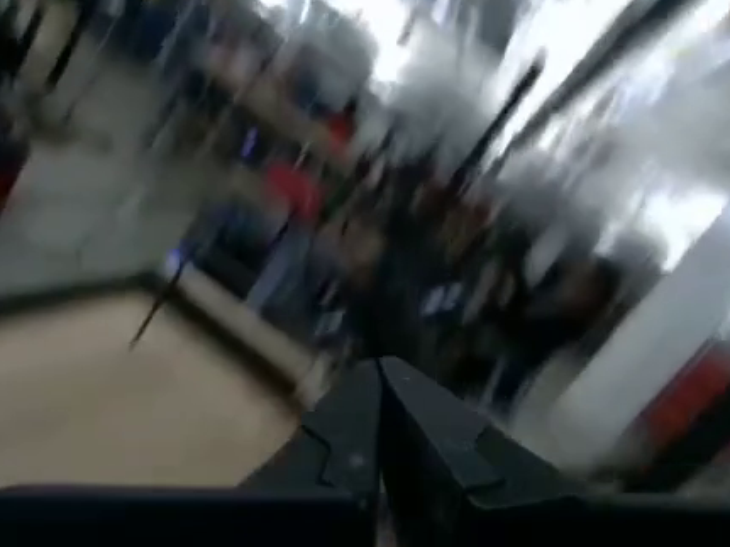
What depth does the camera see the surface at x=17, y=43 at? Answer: 102.2 in
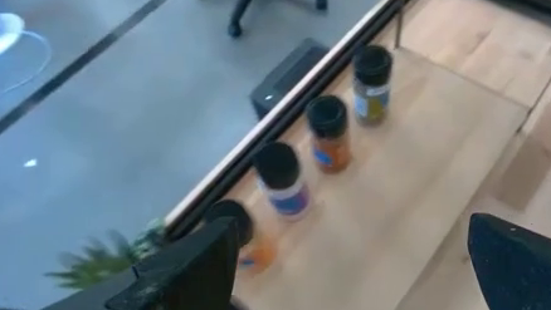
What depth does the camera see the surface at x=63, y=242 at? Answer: 58.3 in
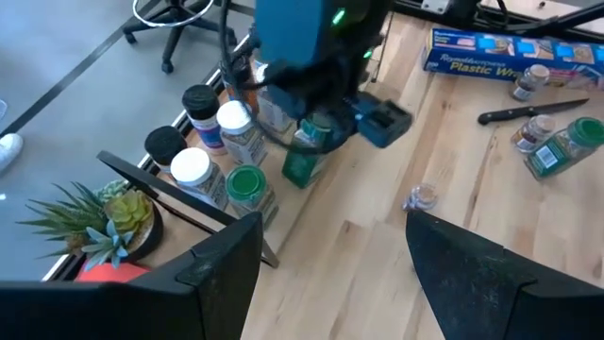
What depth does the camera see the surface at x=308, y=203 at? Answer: 19.0 in
